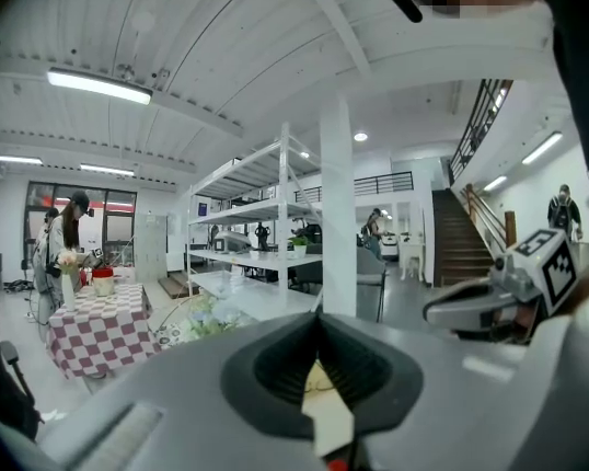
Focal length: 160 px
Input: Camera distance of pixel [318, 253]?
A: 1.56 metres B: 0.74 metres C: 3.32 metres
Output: A: 1.56 metres
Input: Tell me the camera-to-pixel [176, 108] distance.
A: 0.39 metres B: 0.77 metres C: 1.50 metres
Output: C: 1.50 metres
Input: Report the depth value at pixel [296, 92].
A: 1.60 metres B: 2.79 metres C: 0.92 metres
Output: A: 1.60 metres
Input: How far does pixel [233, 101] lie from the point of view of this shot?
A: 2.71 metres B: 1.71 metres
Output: B: 1.71 metres
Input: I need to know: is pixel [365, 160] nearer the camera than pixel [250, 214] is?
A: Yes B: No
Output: B: No
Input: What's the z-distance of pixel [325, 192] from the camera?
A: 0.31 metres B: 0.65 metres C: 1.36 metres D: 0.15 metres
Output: C: 1.36 metres
